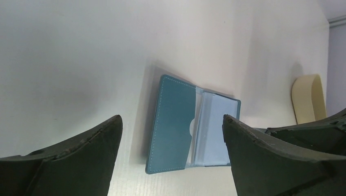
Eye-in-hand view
[request] gripper pushed 0.01 m where it points... still short of the card holder seen at (175, 122)?
[reply] Yes.
